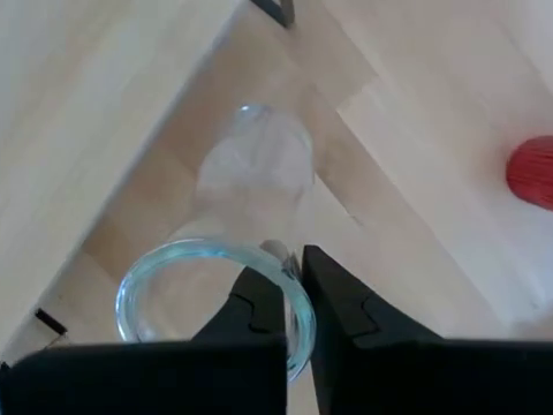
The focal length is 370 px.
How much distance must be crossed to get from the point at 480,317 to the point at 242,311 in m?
0.371

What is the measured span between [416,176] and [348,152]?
0.212 feet

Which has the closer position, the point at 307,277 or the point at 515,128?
the point at 307,277

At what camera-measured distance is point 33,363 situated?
35 millimetres

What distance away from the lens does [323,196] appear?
1.172ft

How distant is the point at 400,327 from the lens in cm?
6.4

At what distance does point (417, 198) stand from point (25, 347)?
46.3 centimetres

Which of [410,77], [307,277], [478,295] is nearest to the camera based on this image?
[307,277]

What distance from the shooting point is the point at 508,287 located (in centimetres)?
36.2

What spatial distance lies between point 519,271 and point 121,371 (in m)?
0.403

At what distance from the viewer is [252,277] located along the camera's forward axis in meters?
0.085

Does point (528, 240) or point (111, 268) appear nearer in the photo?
point (528, 240)

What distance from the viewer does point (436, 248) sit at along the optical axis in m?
0.359

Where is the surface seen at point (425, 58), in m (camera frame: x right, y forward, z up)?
(0.126, 0.327, 0.127)

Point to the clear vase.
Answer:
(228, 232)

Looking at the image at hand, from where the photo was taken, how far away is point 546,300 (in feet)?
1.188

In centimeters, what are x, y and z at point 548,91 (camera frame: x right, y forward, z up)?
(22.5, 32.6, 9.6)

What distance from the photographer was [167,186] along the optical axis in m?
0.366
